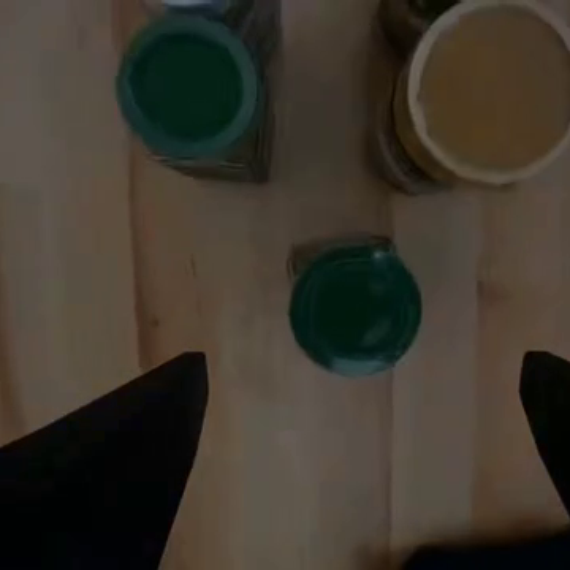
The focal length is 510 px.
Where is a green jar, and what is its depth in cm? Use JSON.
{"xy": [355, 309], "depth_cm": 16.8}
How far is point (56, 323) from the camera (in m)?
0.28
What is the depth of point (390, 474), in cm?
29.4
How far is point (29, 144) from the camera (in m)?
0.26
